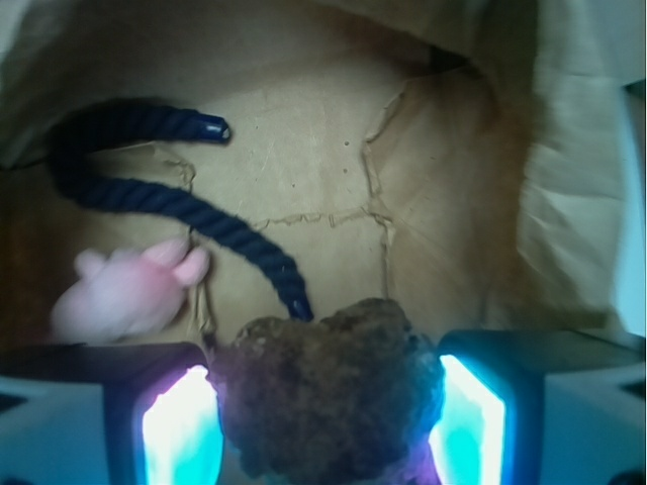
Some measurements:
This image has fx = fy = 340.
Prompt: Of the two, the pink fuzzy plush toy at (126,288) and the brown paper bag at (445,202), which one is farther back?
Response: brown paper bag

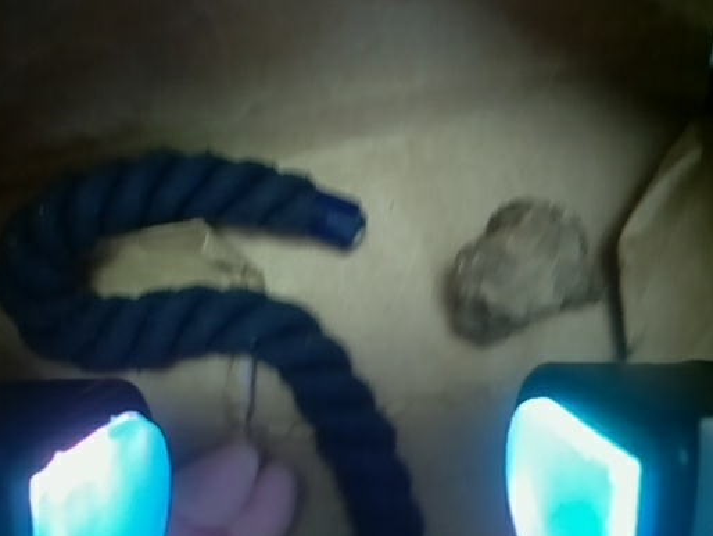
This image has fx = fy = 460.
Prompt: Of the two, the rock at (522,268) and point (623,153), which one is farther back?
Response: point (623,153)

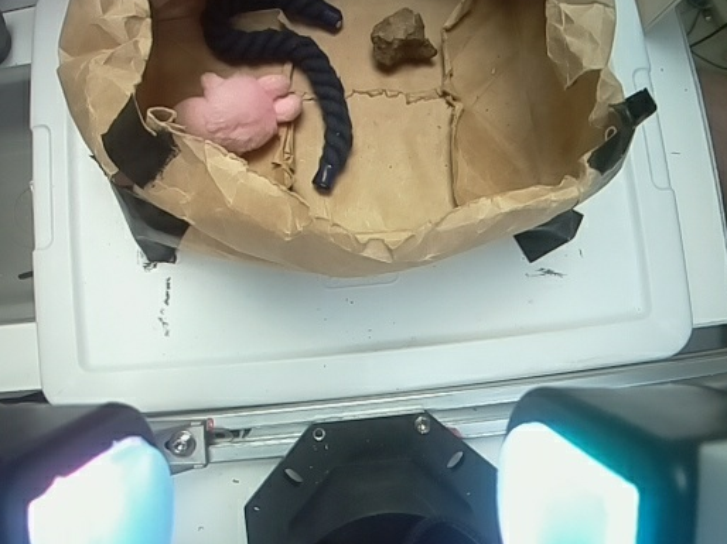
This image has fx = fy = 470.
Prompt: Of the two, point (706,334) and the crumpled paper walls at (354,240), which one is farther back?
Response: point (706,334)

